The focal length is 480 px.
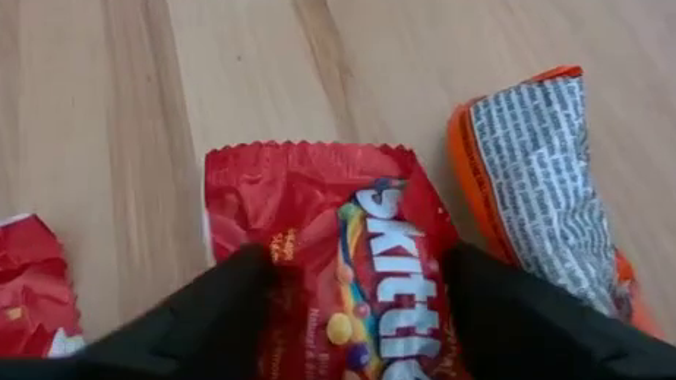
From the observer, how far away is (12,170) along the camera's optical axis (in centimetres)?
11.4

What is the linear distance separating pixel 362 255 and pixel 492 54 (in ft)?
0.230

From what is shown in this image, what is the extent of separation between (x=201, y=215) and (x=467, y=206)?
0.062m

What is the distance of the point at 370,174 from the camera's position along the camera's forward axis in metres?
0.102

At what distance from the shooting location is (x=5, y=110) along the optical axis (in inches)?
4.71

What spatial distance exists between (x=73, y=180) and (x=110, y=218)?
1.5 centimetres

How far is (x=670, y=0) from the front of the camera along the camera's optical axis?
13.4 centimetres

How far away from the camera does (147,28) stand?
0.129 m

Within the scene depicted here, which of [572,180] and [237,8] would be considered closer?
[572,180]

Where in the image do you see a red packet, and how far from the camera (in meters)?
(325, 203), 0.098 meters

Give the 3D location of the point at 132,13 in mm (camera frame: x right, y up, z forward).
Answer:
(-59, 51, 130)

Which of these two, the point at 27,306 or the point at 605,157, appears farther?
the point at 605,157

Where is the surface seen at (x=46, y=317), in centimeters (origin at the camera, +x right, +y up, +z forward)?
(-5.8, -2.5, 9.1)

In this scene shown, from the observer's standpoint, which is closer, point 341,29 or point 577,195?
point 577,195

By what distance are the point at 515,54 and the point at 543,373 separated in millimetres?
86

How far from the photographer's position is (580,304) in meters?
0.076

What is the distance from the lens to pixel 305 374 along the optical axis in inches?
3.47

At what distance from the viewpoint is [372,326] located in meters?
0.087
